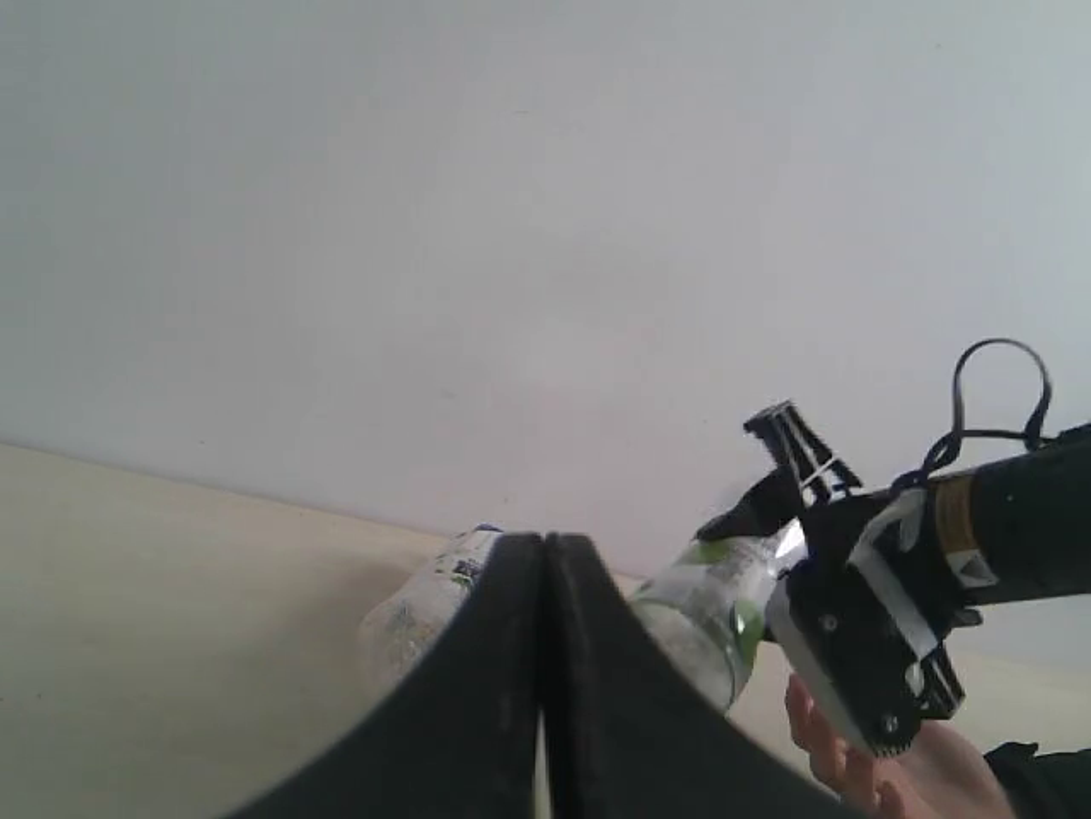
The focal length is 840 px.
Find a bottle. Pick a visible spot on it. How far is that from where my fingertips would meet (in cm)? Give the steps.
Where the fingertips would meet: at (554, 595), depth ≈ 12.0 cm
Bottle: at (399, 630), depth ≈ 48.8 cm
Forward = object depth − fingertip depth = 48.8 − 12.0 = 36.8 cm
Right of the fingertips ≈ -8.4 cm
Down from the fingertips ≈ 11.8 cm
Straight-line distance = √(forward² + right² + down²) = √(36.8² + (-8.4)² + 11.8²) = 39.5 cm
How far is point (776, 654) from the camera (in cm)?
74.6
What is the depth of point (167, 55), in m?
0.580
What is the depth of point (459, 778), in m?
0.062
